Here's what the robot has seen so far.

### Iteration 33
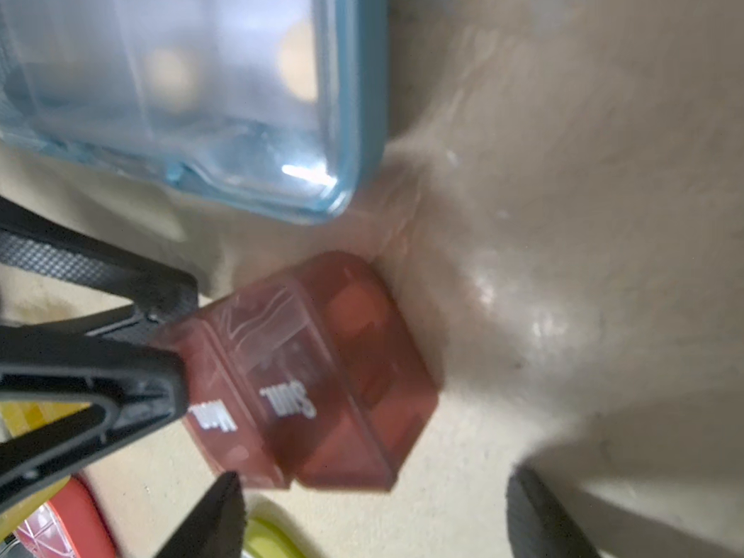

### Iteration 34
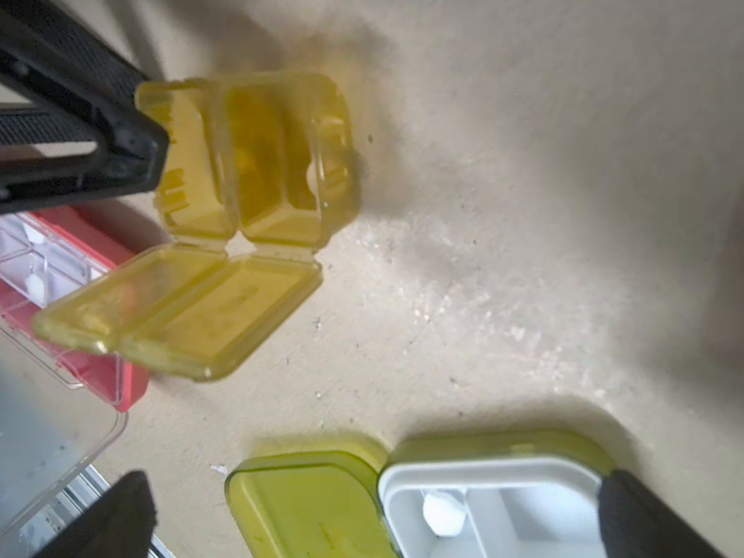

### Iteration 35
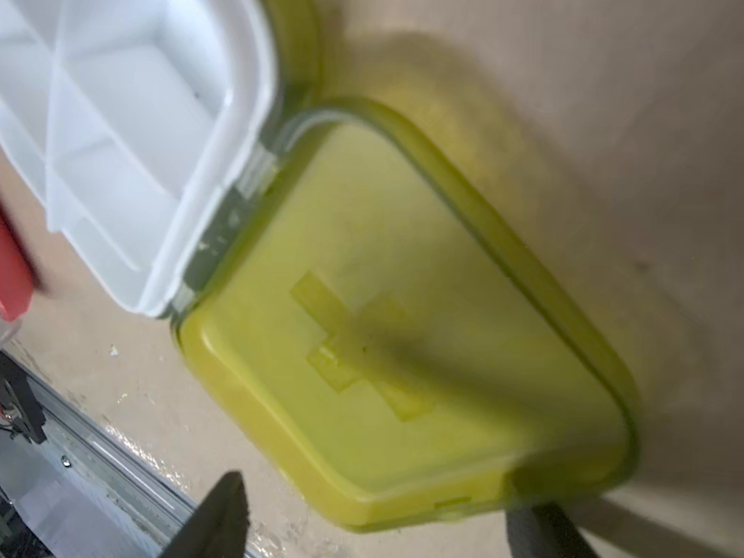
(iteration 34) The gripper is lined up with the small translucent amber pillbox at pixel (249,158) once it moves 3.3 cm to the left and 5.0 cm up.
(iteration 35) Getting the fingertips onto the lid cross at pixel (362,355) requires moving 0.4 cm to the left, 2.3 cm up and 1.5 cm forward.
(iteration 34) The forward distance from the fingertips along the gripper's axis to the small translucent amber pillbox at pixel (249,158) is 5.2 cm.
